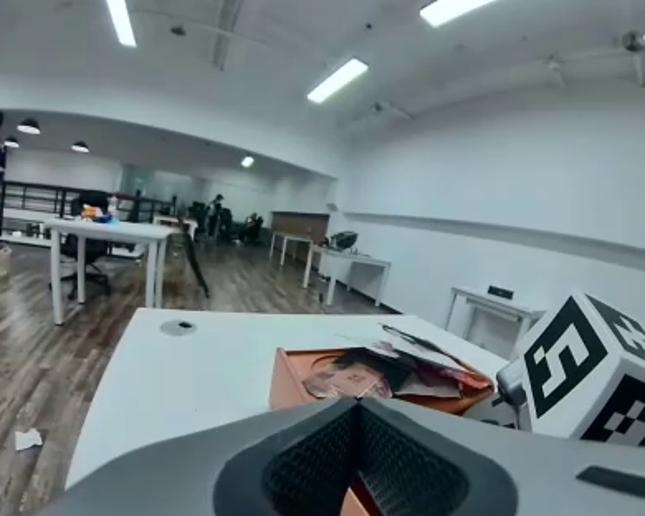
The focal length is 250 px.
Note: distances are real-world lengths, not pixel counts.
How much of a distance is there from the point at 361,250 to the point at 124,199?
4.20 meters

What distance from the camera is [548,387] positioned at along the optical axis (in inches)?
3.38

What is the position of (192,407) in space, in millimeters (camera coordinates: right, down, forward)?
(-153, 167, 245)

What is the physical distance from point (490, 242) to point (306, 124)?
3.60 metres

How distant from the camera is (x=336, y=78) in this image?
8.562ft

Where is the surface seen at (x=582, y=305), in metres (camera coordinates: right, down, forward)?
(0.130, 0.022, 0.086)

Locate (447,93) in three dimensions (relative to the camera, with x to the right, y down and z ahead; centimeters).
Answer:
(152.4, -214.3, 266.0)

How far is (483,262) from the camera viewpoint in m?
2.36

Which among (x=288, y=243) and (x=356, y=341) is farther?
(x=288, y=243)

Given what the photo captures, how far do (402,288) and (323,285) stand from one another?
1492 millimetres

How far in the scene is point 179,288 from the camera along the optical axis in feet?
9.04

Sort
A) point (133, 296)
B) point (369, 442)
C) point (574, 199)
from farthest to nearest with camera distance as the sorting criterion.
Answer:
point (133, 296) > point (574, 199) > point (369, 442)

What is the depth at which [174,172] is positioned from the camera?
467.8 cm

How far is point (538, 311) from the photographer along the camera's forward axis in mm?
1570

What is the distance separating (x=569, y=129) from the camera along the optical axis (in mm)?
1546

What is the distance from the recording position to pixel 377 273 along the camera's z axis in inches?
149.53

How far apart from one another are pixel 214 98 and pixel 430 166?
11.180 feet

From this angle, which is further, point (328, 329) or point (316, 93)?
point (316, 93)

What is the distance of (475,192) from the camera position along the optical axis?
8.059 ft

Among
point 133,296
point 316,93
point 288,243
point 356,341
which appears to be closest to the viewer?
point 356,341

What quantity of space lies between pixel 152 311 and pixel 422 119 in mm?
3899

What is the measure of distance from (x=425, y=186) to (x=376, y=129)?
1.73 metres

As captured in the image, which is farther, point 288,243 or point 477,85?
point 288,243
